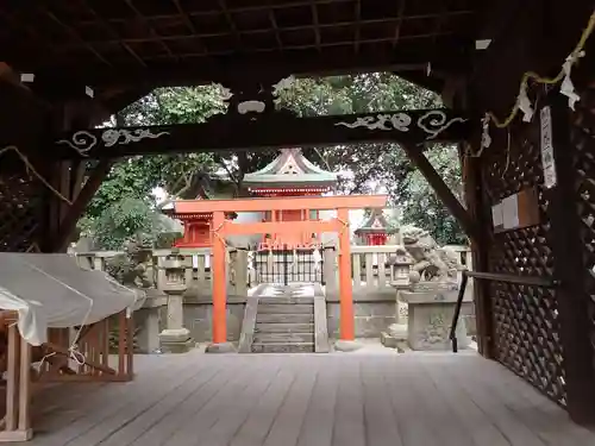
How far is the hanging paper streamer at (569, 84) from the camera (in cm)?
252.9
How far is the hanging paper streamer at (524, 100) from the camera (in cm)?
322.1
